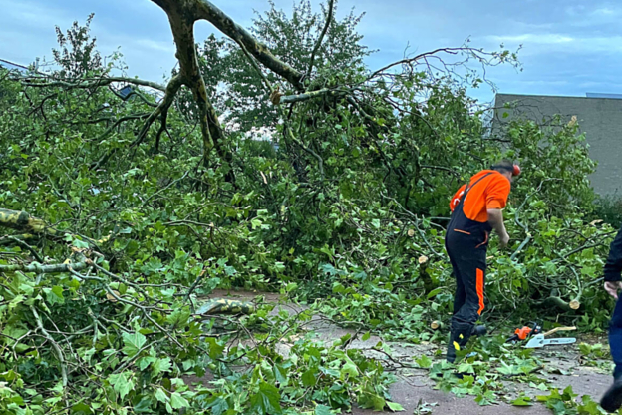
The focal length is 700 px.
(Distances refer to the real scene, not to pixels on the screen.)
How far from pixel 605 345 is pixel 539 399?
2.22 metres

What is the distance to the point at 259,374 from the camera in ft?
15.2

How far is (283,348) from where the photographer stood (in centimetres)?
620

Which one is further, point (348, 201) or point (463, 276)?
point (348, 201)

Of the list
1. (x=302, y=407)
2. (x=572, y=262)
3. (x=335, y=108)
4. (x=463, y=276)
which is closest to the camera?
(x=302, y=407)

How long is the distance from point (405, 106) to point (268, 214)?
2.61 metres

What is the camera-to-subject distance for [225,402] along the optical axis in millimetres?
4484

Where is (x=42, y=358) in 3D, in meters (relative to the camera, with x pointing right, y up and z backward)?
(-1.70, -0.95, -4.27)

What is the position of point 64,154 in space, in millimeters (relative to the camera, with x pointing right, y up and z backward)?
(-2877, 622, -8009)

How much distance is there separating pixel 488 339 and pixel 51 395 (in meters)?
4.31

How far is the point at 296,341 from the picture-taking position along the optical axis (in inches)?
245

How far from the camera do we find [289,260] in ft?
30.3

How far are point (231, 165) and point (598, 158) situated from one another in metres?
38.8

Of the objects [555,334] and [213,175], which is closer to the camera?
[555,334]

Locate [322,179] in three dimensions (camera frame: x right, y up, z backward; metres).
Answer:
(0.15, 0.37, -9.23)

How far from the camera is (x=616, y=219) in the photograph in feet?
83.6

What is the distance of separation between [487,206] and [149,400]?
3.43 meters

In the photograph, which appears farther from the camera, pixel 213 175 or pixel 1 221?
pixel 213 175

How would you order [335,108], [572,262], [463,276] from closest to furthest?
[463,276], [572,262], [335,108]

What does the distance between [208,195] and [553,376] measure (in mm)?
4908

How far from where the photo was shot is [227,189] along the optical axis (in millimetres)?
9383

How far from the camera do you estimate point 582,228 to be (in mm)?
8814

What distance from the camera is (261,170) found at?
9.44 metres
